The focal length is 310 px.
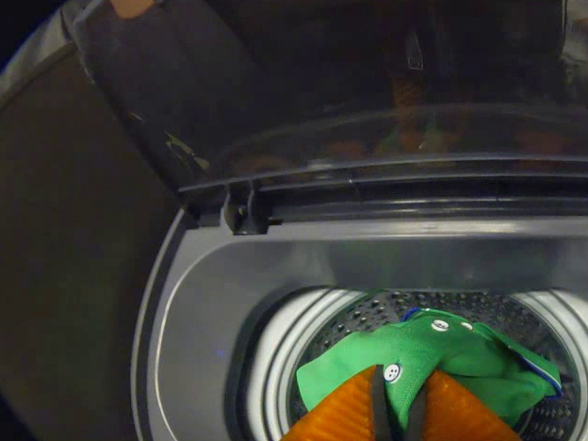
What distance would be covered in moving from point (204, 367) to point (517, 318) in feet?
0.712

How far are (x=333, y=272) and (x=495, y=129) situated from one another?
0.135 metres

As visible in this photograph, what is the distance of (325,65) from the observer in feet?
0.395

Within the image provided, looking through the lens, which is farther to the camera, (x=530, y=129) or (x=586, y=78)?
(x=530, y=129)

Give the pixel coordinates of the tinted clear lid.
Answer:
[391,47]

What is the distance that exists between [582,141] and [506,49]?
0.207 feet

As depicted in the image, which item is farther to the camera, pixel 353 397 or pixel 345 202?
pixel 345 202

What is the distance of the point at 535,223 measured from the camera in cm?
11.4

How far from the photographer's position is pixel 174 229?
231 millimetres

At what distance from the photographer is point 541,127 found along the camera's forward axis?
3.88 inches

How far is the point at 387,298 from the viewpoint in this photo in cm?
19.9

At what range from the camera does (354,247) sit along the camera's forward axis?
16.4 cm

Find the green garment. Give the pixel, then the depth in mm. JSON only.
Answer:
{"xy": [465, 352], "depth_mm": 112}

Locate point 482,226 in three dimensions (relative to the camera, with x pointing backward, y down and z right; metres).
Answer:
(-0.127, 0.002, 0.089)

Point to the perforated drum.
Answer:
(391,307)

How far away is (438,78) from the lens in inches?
4.17

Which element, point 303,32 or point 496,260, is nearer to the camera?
point 303,32

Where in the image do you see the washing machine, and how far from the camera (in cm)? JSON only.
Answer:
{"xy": [184, 338], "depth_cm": 18.8}

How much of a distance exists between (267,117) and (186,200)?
0.111 metres

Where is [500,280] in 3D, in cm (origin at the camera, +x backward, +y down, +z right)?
(-14.5, 3.9, 11.7)

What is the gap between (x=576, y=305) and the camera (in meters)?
0.127
